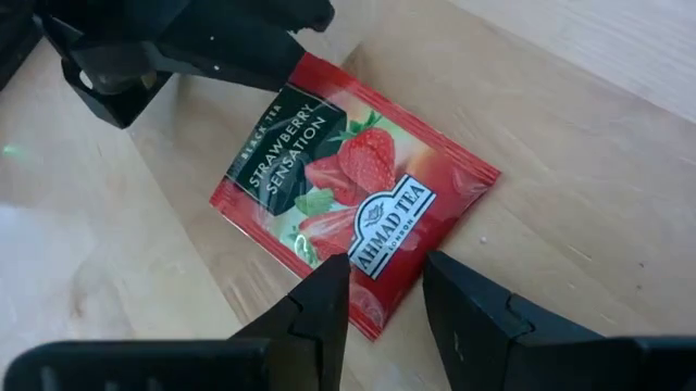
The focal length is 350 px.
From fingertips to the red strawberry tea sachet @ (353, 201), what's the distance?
0.9 inches.
